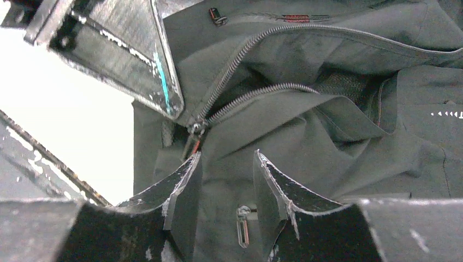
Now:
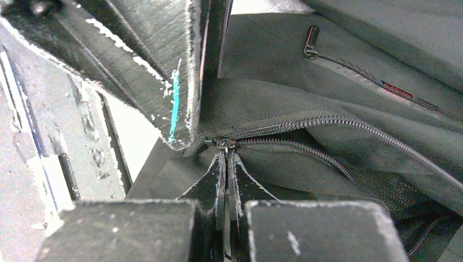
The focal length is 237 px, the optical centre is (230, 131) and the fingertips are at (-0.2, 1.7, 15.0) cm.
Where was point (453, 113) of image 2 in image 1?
[341, 13]
